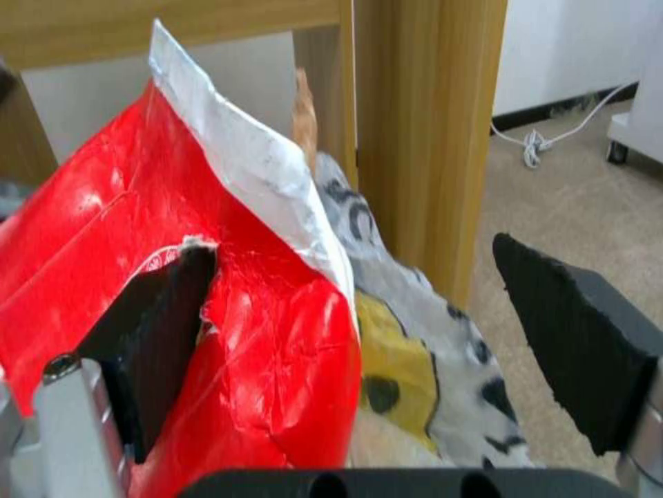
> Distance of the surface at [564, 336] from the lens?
I'd say 0.090 m.
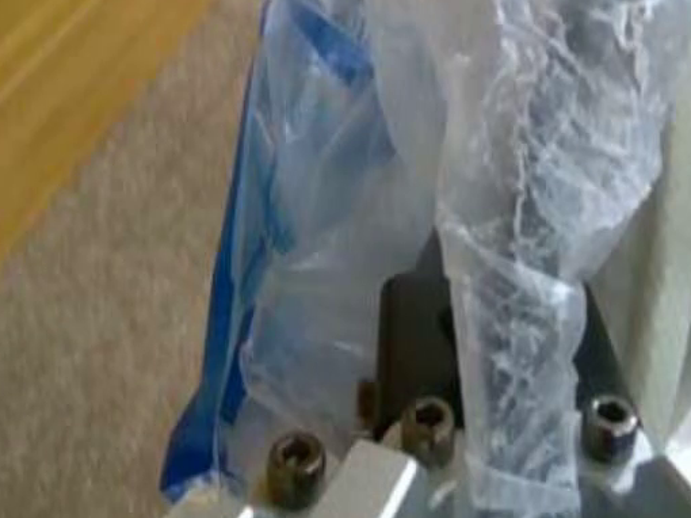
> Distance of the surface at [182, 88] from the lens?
I'd say 0.525 m.
